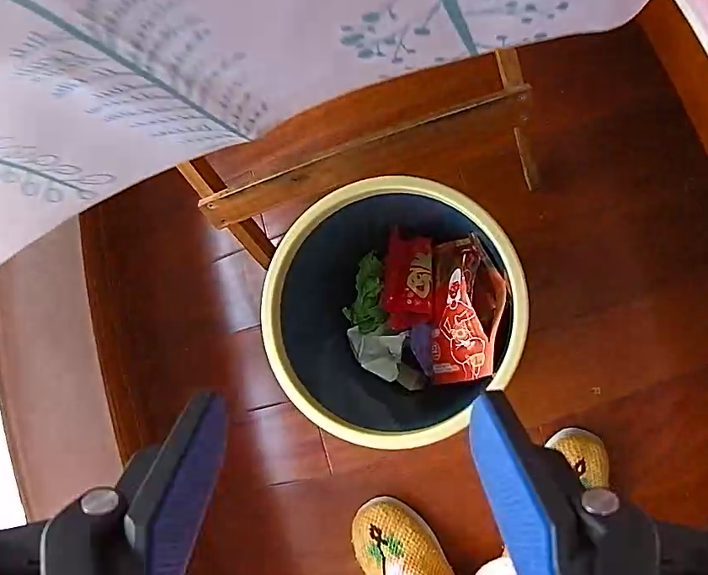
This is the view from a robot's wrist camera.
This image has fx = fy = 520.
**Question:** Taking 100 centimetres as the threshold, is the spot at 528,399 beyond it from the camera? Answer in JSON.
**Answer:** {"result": false}

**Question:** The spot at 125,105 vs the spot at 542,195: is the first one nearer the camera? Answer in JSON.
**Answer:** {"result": true}

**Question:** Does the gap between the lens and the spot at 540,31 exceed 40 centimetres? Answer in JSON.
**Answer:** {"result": false}

